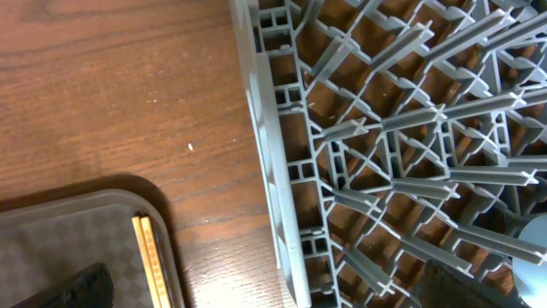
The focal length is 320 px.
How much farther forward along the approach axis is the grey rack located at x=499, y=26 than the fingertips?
15.7 centimetres
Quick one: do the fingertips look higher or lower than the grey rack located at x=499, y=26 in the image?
lower
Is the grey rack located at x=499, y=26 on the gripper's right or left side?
right
